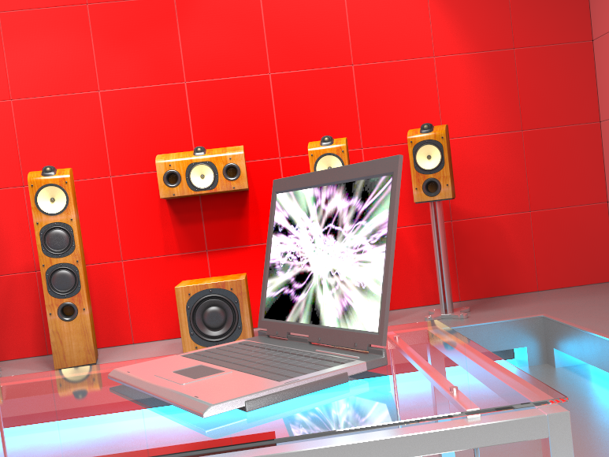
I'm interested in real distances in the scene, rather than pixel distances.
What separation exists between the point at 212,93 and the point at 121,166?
27.0 inches

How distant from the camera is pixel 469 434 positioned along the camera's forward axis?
0.71m

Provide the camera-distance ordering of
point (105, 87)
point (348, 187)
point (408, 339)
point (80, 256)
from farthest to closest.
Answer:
point (105, 87) > point (80, 256) > point (408, 339) > point (348, 187)

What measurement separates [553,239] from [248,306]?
6.55ft

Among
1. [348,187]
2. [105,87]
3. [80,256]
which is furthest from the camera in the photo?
[105,87]

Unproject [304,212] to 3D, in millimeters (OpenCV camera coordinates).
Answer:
(0, -26, 1139)

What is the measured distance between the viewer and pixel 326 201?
1.09m

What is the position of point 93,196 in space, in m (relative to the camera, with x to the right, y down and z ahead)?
(-1.24, -0.19, 4.14)

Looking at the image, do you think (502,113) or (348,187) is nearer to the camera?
(348,187)

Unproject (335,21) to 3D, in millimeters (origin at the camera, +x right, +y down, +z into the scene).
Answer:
(184, -1231, 4207)

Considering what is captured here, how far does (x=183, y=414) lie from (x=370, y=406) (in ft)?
0.75

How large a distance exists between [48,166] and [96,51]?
889 mm

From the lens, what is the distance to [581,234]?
4.32 metres

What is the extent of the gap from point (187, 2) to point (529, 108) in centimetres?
215

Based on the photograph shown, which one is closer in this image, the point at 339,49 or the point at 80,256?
the point at 80,256

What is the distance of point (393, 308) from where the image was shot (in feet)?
14.0

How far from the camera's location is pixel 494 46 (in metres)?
4.27

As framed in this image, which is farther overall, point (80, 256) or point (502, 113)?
point (502, 113)

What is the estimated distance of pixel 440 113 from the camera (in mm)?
4256

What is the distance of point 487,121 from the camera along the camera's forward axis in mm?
4273

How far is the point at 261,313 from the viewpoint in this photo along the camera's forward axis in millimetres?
1200

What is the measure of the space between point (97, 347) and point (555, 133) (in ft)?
10.1

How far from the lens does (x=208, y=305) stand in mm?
3591
